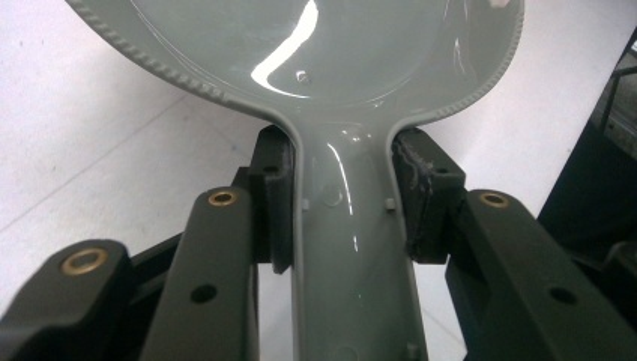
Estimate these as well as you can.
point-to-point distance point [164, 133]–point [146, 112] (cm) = 1.7
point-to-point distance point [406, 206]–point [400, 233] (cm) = 0.8
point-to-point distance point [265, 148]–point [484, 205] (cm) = 6.0
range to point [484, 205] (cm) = 7.7
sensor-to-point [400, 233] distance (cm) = 9.1
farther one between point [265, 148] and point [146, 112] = point [146, 112]
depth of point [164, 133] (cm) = 17.4
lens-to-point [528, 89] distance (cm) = 23.1
